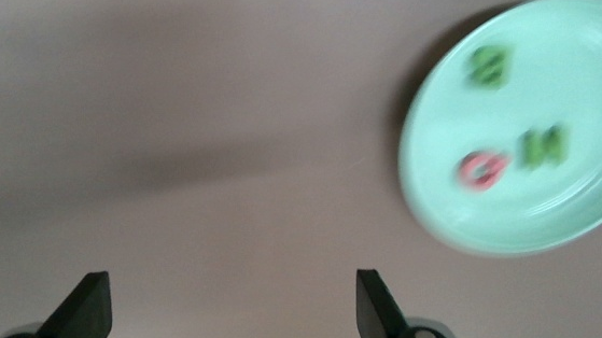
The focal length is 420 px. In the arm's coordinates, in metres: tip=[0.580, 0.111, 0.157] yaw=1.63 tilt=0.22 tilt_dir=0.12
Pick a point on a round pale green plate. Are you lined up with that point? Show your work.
Round pale green plate: pixel (542, 206)
Spot straight below the gripper: (241, 136)
Offset right in the picture ~ 0.244 m
Offset up in the picture ~ -0.063 m
Picture right, in the arm's axes = (cos(yaw), sin(yaw)) = (cos(1.63), sin(1.63)) = (-0.059, 0.998)
Picture up, in the arm's axes = (-sin(yaw), cos(yaw)) = (-0.998, -0.059)
Move = offset right * picture right + offset up * picture up = 0.244 * (-0.059, 0.998) + (-0.063) * (-0.998, -0.059) = (0.048, 0.247) m
Goal = tip + move = (0.580, 0.111) + (0.048, 0.247) = (0.628, 0.358) m
Length of the move = sqrt(0.048**2 + 0.247**2) = 0.252 m
Lined up (within 0.02 m)? 0.252 >= 0.02, so no
